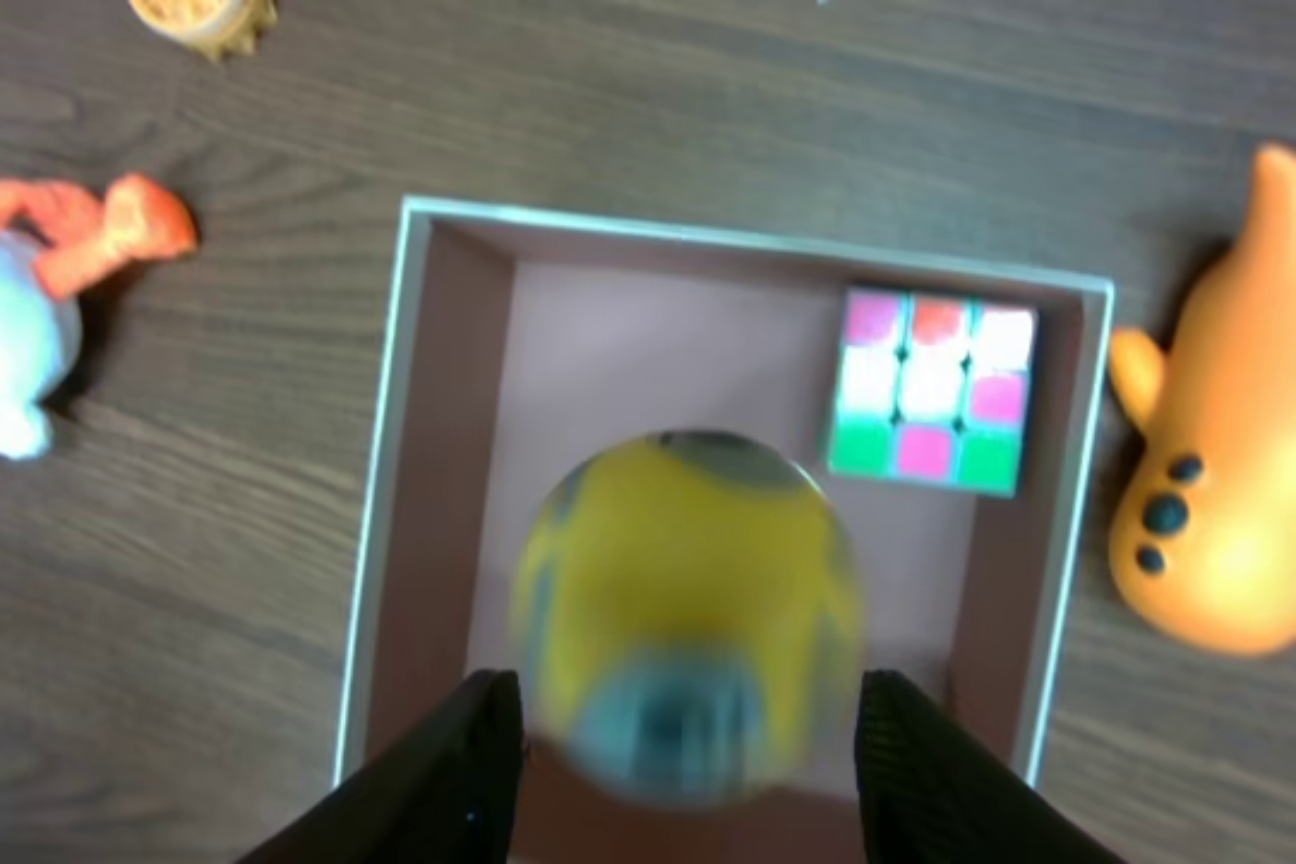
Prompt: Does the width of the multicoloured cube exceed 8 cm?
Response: no

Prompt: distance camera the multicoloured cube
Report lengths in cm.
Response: 23.4 cm

